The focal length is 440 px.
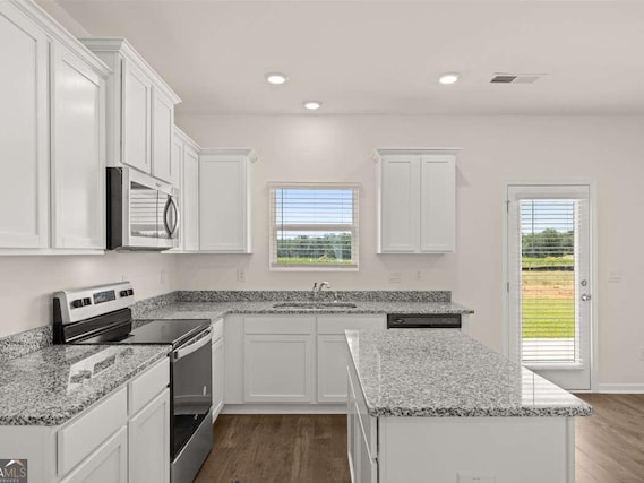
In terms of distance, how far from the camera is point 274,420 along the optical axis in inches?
147

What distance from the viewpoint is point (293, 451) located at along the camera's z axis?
10.3ft

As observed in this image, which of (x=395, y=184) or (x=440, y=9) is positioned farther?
(x=395, y=184)

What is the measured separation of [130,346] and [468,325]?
2.74 metres

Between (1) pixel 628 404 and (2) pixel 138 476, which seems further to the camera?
(1) pixel 628 404

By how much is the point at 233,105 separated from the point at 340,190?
1318 millimetres

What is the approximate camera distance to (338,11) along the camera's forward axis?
2532mm

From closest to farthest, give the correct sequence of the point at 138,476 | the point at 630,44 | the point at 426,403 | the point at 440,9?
the point at 426,403 → the point at 138,476 → the point at 440,9 → the point at 630,44

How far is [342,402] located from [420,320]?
964mm

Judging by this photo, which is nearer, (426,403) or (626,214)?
(426,403)

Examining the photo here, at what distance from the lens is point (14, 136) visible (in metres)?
1.57

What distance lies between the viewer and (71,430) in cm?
142

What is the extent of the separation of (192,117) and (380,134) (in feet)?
6.28

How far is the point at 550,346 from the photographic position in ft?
14.8

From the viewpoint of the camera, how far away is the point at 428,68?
11.0 ft

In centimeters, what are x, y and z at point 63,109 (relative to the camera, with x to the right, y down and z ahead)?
(-110, -56, 188)

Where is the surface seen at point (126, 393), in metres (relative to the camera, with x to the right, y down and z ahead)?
(-0.81, 0.63, 1.83)

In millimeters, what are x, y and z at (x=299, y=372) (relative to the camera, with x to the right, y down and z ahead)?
(-193, 1119, 3784)

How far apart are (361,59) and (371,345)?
2013mm

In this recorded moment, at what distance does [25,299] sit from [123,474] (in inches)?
38.4

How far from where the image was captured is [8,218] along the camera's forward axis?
154 cm

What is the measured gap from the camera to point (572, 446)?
1.46m

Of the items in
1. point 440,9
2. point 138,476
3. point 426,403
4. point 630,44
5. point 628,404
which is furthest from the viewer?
point 628,404
